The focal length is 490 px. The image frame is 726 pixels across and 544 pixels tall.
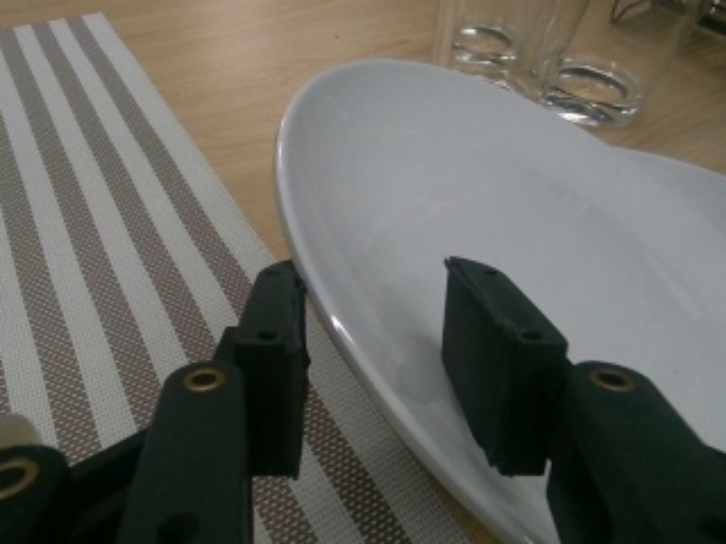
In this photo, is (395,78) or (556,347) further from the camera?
(395,78)

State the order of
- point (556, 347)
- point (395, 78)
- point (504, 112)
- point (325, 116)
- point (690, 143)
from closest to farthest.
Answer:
point (556, 347) → point (325, 116) → point (395, 78) → point (504, 112) → point (690, 143)

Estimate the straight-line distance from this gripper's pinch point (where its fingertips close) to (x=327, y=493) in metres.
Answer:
0.068

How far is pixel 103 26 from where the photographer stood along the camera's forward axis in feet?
1.083

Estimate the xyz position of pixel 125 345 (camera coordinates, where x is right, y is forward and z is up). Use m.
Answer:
(-0.085, 0.170, -0.026)

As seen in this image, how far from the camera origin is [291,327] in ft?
0.253

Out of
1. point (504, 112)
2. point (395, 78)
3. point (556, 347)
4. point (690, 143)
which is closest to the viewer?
point (556, 347)

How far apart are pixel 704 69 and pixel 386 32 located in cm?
22.7

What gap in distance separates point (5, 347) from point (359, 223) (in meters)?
0.131

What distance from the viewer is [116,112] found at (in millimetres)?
264

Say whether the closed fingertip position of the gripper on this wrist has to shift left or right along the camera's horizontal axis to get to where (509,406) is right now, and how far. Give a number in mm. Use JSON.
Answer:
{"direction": "right", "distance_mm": 22}

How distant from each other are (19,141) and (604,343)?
28.3 centimetres

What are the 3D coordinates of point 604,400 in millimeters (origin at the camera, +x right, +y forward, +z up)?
(32, 67, -17)

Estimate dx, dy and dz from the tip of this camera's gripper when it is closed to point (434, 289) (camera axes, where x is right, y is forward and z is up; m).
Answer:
(0.021, 0.042, 0.002)

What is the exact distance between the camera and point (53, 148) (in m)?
0.238

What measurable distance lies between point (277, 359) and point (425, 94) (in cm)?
15.8

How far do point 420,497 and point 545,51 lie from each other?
25.9cm

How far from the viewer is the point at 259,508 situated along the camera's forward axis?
140mm

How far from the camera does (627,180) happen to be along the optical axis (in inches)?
8.72

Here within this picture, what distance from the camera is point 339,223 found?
0.146 meters

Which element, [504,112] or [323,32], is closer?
[504,112]

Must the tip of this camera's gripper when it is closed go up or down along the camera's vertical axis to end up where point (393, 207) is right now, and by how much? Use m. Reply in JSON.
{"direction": "up", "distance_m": 0.030}

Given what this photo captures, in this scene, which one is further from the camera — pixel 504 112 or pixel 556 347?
pixel 504 112

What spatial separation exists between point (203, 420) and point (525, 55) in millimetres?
310

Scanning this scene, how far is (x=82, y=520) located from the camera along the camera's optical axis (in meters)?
0.059

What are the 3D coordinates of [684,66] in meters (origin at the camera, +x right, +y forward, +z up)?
(0.228, 0.366, 0.147)

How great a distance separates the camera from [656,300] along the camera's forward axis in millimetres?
194
